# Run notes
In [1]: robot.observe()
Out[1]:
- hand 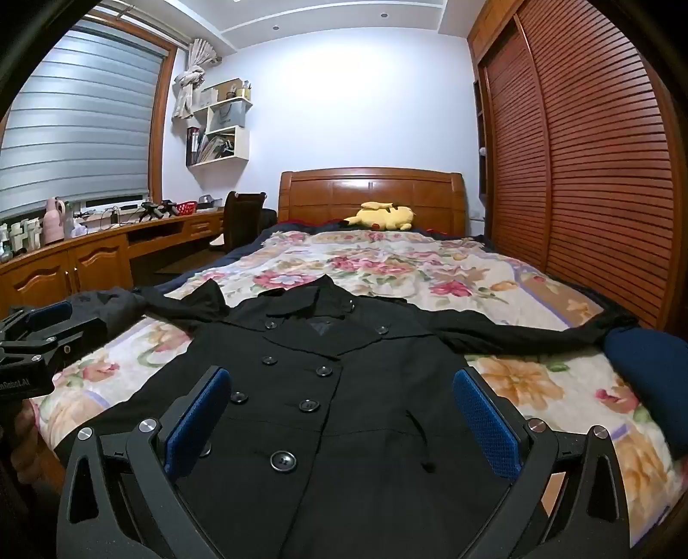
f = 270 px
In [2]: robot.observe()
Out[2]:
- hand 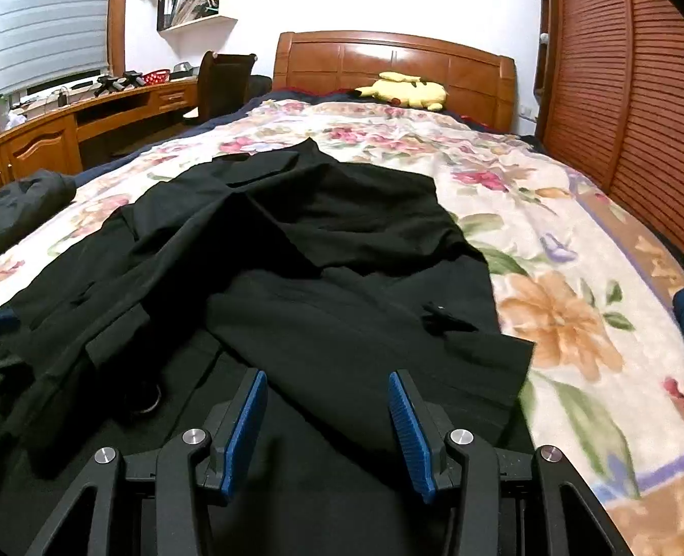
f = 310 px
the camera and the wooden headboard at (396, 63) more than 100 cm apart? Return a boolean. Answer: true
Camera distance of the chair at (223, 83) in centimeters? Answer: 127.4 cm
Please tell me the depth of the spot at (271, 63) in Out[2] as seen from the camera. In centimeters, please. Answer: 159.9 cm
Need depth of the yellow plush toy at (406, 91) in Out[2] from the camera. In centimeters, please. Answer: 140.5 cm
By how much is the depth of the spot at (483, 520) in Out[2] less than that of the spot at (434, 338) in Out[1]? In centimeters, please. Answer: 38.1 cm
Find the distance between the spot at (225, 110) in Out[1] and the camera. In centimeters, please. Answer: 165.0 cm
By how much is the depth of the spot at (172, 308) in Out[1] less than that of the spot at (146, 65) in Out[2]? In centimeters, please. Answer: 99.3 cm
